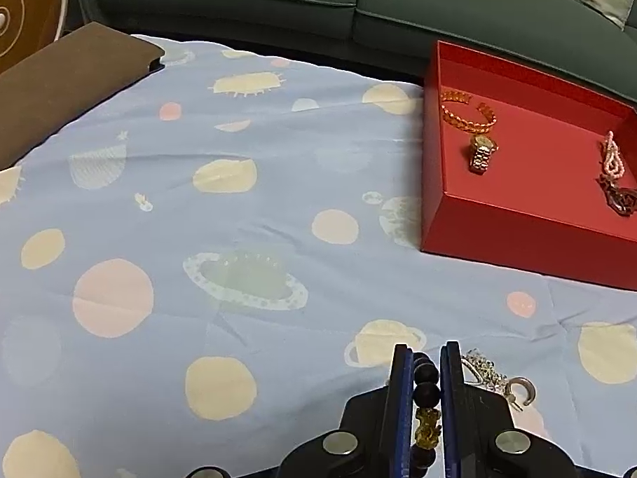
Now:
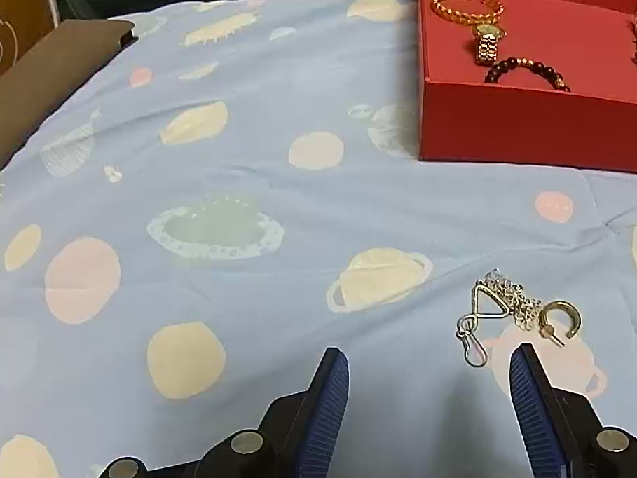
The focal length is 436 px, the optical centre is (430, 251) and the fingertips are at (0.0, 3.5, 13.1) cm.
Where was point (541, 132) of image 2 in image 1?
[519, 244]
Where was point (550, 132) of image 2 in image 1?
[526, 246]
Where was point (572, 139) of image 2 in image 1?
[540, 250]
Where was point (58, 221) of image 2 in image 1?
[85, 234]
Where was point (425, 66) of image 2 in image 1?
[440, 177]
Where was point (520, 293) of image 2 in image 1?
[491, 368]
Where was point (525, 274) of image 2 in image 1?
[496, 355]
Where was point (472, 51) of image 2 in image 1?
[467, 157]
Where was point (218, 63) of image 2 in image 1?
[250, 122]
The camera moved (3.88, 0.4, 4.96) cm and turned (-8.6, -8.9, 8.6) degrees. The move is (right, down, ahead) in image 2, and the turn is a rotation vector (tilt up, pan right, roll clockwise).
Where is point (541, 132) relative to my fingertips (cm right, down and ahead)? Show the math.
In image 1: (519, 244)
Lens distortion: small
With the camera's turn undone = (519, 244) rotated by (8.6, 8.9, -8.6) degrees = (587, 157)
Shift in x = 587 - 541 = 46 px
Pixels from centre = 587 - 430 = 157 px
Depth = (focal length × move right - pixels from centre × move ahead) / shift = (436 × 3.88 - 157 × 4.96) / 46 = (1691.68 - 778.72) / 46 = 912.96 / 46 = 19.8 cm
Right of the camera ≈ 5.3 cm
Down from the camera ≈ -5.7 cm
Offset = (right, down, depth) - fingertips = (5.3, -5.7, 19.8) - (0.0, 3.5, 13.1) = (5.3, -9.2, 6.7) cm
Between the fingers? no
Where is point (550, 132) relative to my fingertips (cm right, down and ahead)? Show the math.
In image 1: (526, 246)
Lens distortion: too large to triangulate
Depth ≈ 20.5 cm
Right of the camera ≈ 6.0 cm
Down from the camera ≈ -5.9 cm
Offset = (right, down, depth) - fingertips = (6.0, -5.9, 20.5) - (0.0, 3.5, 13.1) = (6.0, -9.4, 7.4) cm
Between the fingers? no
